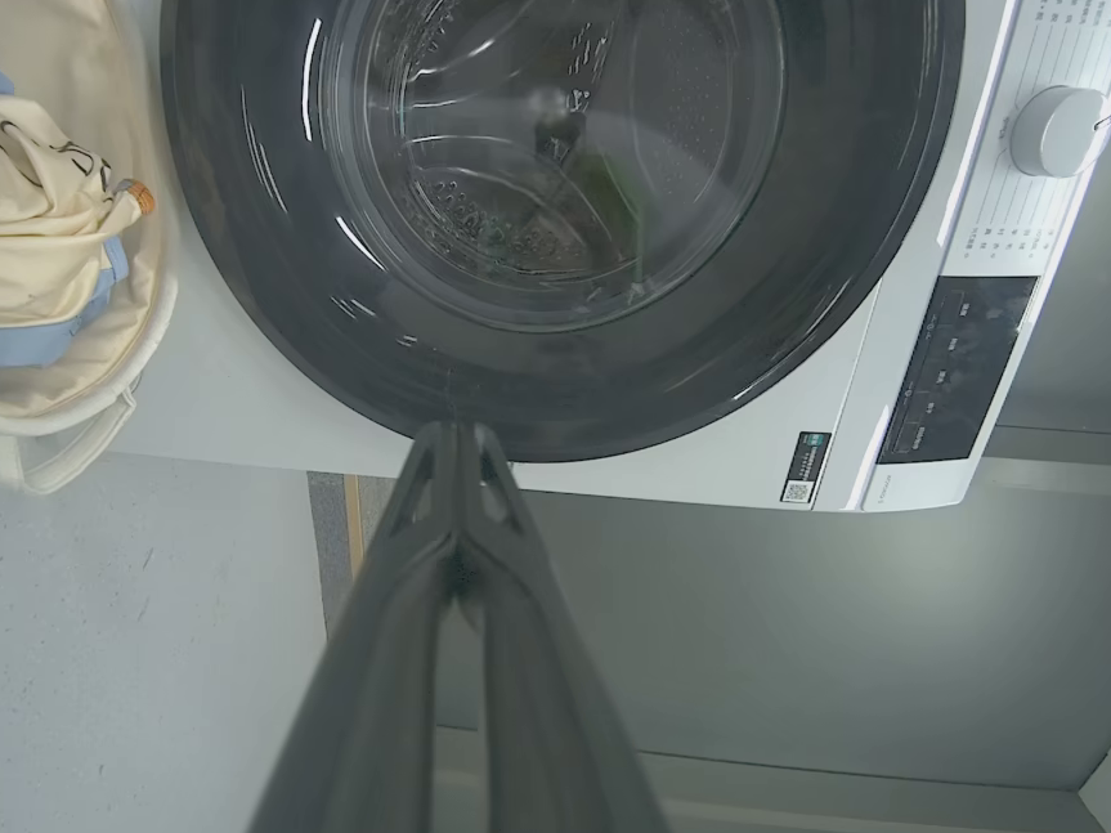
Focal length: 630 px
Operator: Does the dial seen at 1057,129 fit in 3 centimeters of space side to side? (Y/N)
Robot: N
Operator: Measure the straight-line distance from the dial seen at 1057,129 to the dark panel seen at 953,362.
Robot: 17.0 centimeters
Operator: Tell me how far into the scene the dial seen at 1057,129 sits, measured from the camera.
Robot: 38.5 centimeters
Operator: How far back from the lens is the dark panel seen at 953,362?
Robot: 46.6 centimeters
